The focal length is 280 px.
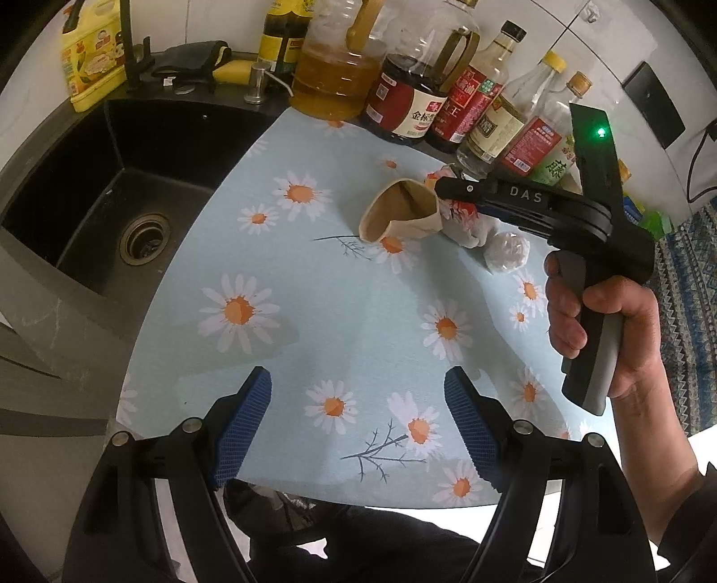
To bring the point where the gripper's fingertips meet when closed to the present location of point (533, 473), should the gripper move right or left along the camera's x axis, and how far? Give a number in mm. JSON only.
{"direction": "right", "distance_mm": 49}

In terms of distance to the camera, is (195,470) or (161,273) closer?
(195,470)

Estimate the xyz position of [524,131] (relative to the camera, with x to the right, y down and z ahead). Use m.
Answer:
(0.249, -0.255, 0.307)

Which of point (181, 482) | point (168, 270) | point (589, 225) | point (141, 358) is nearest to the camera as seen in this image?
point (181, 482)

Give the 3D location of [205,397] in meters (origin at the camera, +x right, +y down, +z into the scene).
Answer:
(-0.112, 0.071, 0.170)

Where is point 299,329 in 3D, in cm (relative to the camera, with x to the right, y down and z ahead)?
(-4.7, 2.3, 21.2)

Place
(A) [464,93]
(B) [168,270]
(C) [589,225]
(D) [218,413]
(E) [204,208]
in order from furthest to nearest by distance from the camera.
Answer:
(A) [464,93] → (E) [204,208] → (B) [168,270] → (C) [589,225] → (D) [218,413]

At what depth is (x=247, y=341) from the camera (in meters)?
0.195

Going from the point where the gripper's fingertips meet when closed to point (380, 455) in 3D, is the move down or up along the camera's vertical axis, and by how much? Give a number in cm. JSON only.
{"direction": "down", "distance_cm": 8.7}

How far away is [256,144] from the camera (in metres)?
0.271

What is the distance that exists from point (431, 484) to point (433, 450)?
31 millimetres

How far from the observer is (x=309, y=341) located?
0.211 metres

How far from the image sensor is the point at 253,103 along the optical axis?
1.000 ft

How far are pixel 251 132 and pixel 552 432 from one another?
571mm

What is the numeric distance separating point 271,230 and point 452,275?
188mm

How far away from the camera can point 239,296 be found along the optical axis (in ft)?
0.676

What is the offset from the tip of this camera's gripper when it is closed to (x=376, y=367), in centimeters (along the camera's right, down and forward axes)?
(1.4, 2.0, 8.8)

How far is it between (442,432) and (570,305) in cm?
14.7

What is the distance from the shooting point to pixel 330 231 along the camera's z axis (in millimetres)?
255

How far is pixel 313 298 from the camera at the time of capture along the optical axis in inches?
8.86

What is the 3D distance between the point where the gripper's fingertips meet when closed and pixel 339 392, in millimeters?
82

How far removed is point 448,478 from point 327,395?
0.133 meters

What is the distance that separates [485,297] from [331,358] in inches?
7.28

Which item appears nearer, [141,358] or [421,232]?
[141,358]

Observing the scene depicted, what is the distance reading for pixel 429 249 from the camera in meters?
0.285

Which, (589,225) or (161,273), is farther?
(161,273)

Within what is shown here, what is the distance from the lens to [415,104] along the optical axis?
284mm
